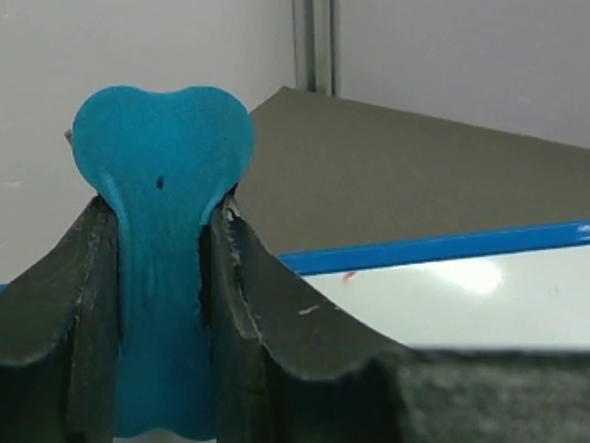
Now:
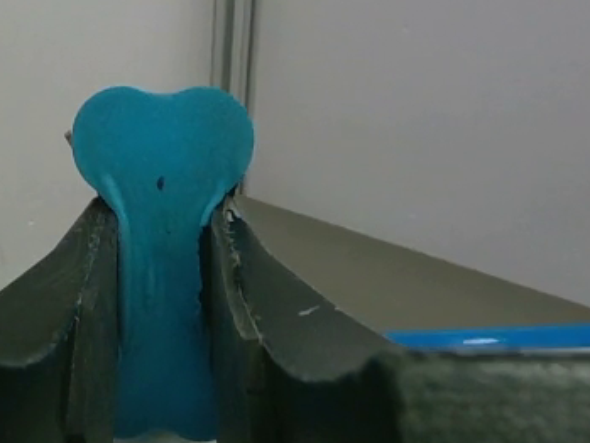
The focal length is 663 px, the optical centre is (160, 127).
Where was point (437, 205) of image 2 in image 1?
[549, 86]
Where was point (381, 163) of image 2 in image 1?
[483, 47]
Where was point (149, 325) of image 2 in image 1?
moved
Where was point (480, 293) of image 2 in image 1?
out of view
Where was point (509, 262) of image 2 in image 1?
out of view
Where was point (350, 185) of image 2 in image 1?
[451, 74]
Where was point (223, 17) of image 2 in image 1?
out of view
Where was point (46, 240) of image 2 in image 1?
hidden
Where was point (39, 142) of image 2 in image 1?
[126, 71]
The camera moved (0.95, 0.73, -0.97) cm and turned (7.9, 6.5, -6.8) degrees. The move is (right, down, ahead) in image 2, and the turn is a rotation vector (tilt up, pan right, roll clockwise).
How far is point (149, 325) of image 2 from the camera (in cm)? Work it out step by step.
Match in image 1: it moved, so can't triangulate
Depth by eye ~ 12.1 cm
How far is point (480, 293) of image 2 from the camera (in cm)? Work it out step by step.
Match in image 1: out of view, so can't triangulate
Depth by eye ~ 45.0 cm
